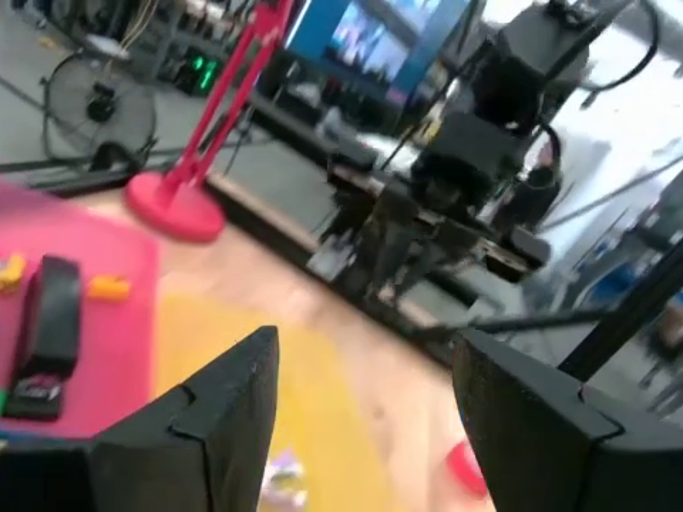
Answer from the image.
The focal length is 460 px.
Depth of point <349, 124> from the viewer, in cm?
128.8 cm.
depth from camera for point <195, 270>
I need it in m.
0.586 m.
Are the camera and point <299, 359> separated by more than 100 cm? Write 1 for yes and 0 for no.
0
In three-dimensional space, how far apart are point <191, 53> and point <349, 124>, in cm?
360.0 cm.
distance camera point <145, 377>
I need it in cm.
31.9 cm.
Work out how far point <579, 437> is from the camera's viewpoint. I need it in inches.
2.5 in.
